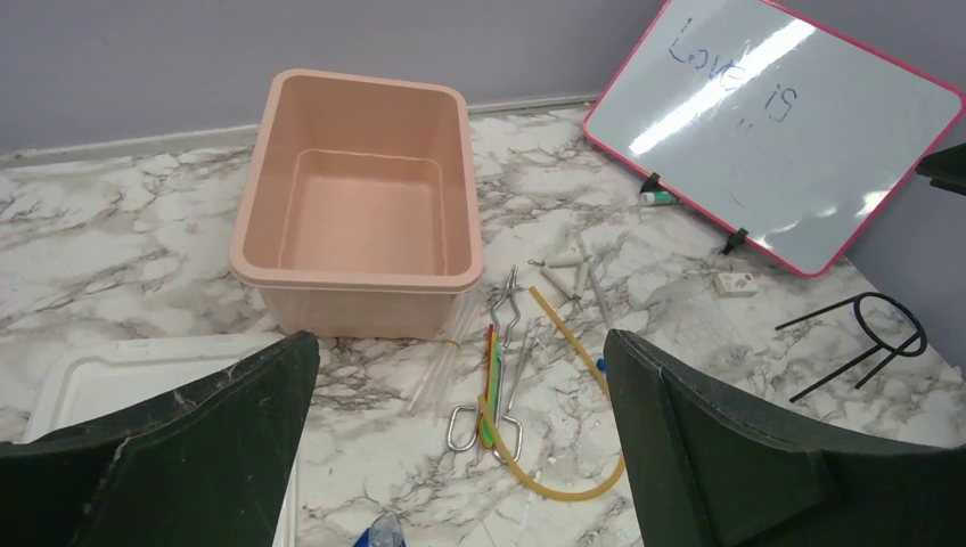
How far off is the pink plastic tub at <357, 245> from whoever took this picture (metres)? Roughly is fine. 0.60 metres
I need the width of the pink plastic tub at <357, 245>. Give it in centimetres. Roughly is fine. 21 centimetres
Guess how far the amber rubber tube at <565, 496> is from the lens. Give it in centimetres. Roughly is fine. 48 centimetres
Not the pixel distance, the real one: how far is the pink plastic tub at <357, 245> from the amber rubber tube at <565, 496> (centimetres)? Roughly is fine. 37 centimetres
